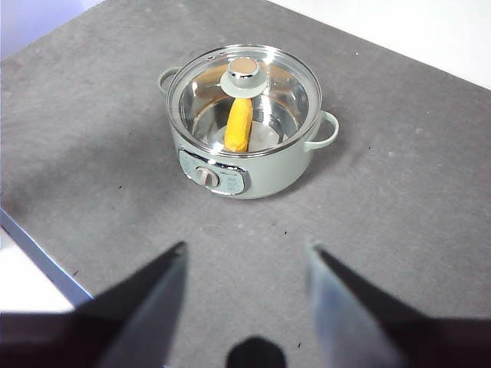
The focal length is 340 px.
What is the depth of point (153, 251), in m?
0.545
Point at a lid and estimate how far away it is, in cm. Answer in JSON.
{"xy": [243, 77], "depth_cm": 47.1}
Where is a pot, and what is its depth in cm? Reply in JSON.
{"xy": [245, 145], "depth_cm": 56.3}
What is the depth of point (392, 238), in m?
0.551
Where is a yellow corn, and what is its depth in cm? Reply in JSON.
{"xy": [238, 125], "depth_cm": 56.3}
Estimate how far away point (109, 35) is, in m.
0.831
